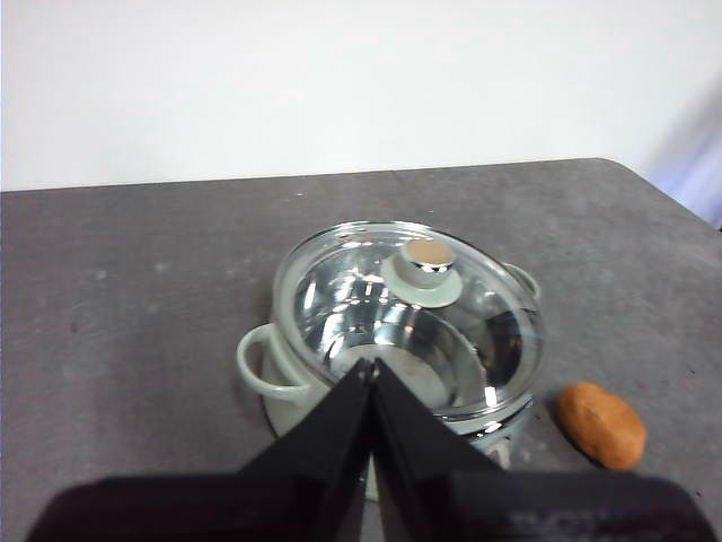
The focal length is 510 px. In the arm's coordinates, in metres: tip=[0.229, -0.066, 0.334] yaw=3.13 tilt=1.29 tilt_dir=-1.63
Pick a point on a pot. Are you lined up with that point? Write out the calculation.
Pot: at (395, 339)
Going straight down, the gripper lands: below the picture
Offset right in the picture ~ 0.075 m
Offset up in the picture ~ 0.320 m
Picture right, in the arm's axes = (cos(yaw), sin(yaw)) = (cos(3.13), sin(3.13)) = (-1.000, 0.012)
Picture up, in the arm's axes = (-sin(yaw), cos(yaw)) = (-0.012, -1.000)
Move = offset right * picture right + offset up * picture up = 0.075 * (-1.000, 0.012) + 0.320 * (-0.012, -1.000) = (-0.079, -0.319) m
Target = tip + move = (0.229, -0.066) + (-0.079, -0.319) = (0.150, -0.385) m
Distance to move = sqrt((-0.079)**2 + (-0.319)**2) = 0.329 m
Lined up (within 0.02 m)? 0.329 >= 0.02, so no
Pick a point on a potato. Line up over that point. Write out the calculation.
Potato: at (602, 422)
Going straight down, the gripper lands: below the picture
Offset right in the picture ~ 0.272 m
Offset up in the picture ~ 0.222 m
Picture right, in the arm's axes = (cos(yaw), sin(yaw)) = (cos(3.13), sin(3.13)) = (-1.000, 0.012)
Picture up, in the arm's axes = (-sin(yaw), cos(yaw)) = (-0.012, -1.000)
Move = offset right * picture right + offset up * picture up = 0.272 * (-1.000, 0.012) + 0.222 * (-0.012, -1.000) = (-0.275, -0.219) m
Target = tip + move = (0.229, -0.066) + (-0.275, -0.219) = (-0.046, -0.285) m
Distance to move = sqrt((-0.275)**2 + (-0.219)**2) = 0.352 m
Already lined up (within 0.02 m)? 0.352 >= 0.02, so no
